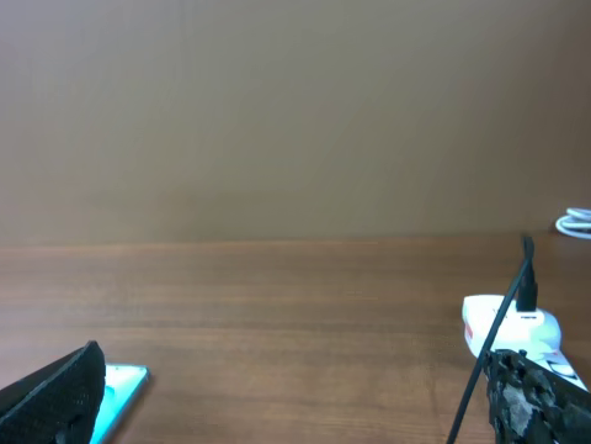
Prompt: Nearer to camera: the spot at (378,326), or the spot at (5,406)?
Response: the spot at (5,406)

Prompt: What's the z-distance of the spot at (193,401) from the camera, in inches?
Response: 13.9 in

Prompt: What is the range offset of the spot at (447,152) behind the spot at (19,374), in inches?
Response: 7.0 in

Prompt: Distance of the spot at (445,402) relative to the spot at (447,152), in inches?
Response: 14.7 in

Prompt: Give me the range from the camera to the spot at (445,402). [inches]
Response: 12.9 in

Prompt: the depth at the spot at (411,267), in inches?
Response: 21.3 in

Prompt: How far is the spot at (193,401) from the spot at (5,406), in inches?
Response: 12.5 in

